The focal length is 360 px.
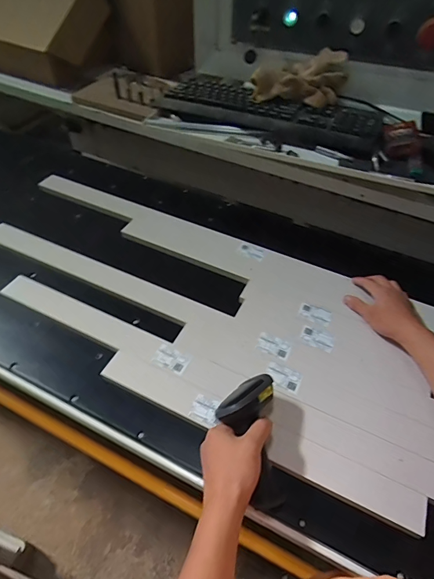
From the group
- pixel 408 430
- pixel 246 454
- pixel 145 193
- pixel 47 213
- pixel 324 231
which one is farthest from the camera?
pixel 324 231

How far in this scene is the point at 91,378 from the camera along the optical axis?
58.8 centimetres

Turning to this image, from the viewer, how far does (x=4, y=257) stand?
771 millimetres

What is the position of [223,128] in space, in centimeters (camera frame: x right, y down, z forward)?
(1.2, -31.5, 71.3)

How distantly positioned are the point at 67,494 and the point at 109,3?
63.70 inches

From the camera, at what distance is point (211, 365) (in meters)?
0.604

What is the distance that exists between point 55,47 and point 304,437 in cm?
113.3

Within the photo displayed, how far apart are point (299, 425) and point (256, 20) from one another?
781mm

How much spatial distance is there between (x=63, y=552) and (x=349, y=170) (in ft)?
4.806

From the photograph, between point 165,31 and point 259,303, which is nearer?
point 259,303

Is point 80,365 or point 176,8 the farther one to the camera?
point 176,8

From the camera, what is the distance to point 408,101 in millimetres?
766

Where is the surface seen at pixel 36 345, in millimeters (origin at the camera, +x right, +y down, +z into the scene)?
(-311, 97, 629)

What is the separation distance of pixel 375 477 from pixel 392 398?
12.8cm

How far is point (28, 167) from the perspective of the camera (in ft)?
3.234

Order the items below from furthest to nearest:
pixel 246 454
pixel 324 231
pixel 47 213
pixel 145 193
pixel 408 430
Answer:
pixel 324 231 → pixel 145 193 → pixel 47 213 → pixel 408 430 → pixel 246 454

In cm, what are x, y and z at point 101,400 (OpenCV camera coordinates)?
(-18.2, 17.5, 57.7)

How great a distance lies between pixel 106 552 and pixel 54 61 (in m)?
1.523

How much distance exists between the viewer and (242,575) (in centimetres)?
121.6

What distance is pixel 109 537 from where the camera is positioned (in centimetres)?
125.5

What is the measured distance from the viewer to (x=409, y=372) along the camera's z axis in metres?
0.600

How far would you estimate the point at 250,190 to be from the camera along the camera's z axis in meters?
1.129

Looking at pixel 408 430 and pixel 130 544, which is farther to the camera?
pixel 130 544
